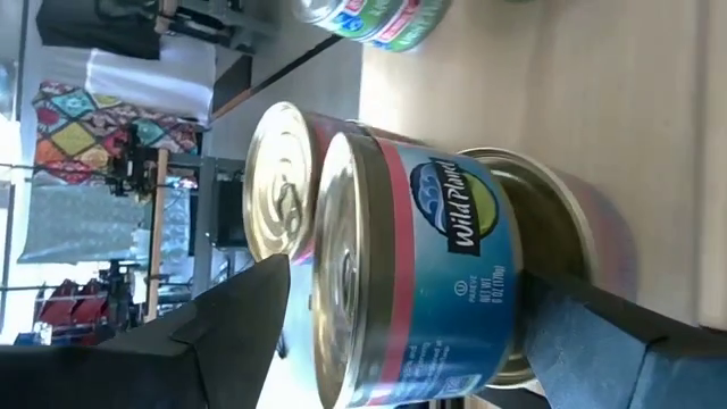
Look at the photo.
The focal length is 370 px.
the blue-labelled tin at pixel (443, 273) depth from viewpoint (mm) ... 89
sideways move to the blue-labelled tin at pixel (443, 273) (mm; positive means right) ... 9
